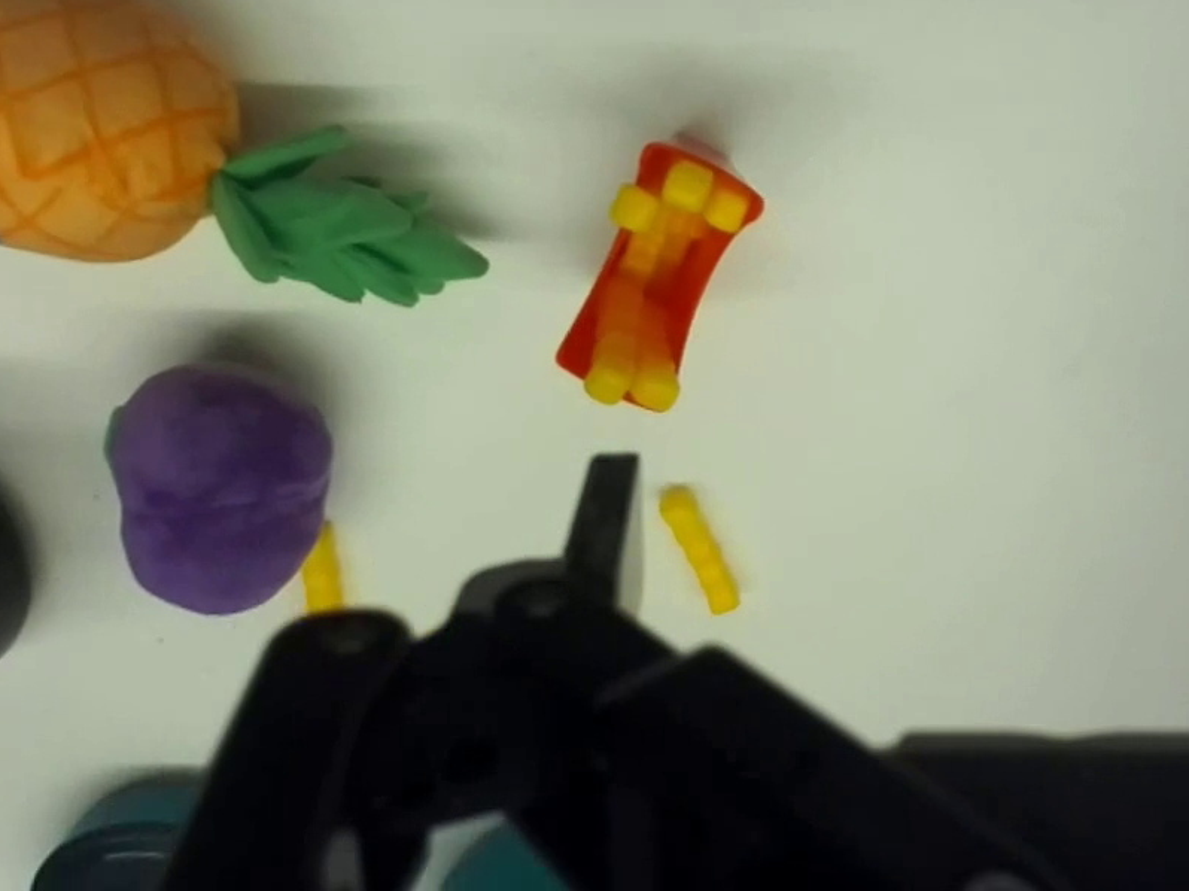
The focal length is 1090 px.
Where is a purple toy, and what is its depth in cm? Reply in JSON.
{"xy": [218, 446], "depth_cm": 34.1}
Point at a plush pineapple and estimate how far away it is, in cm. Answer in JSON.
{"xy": [33, 88], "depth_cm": 28.4}
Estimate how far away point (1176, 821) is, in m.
0.09
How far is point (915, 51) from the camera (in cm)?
35.0
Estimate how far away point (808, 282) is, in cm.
37.8
